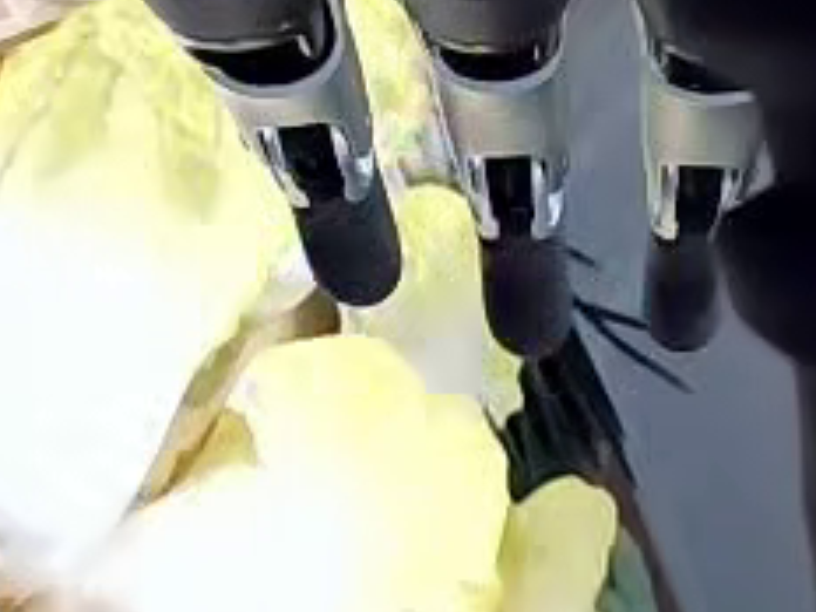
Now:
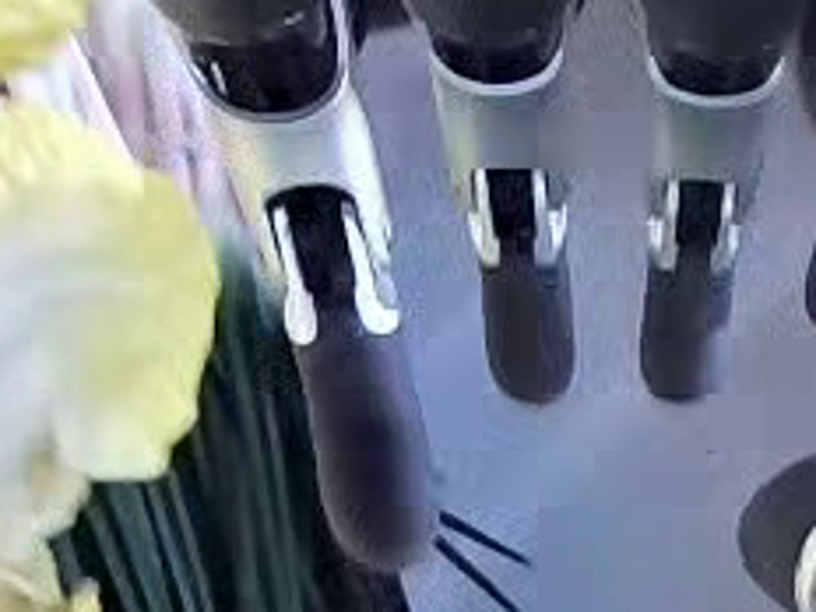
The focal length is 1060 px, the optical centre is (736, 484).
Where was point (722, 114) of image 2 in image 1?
on the gripper
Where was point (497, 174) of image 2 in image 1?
on the gripper
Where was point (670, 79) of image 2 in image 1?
on the gripper
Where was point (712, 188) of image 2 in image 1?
on the gripper
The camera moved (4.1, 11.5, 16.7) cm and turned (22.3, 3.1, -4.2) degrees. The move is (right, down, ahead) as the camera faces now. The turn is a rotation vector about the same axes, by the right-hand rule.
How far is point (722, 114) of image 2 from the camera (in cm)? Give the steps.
Match in image 1: it moves with the camera, so can't triangulate
Depth by eye ≈ 14.1 cm
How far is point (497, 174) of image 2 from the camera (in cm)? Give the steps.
Match in image 1: it moves with the camera, so can't triangulate
Depth by eye ≈ 15.7 cm
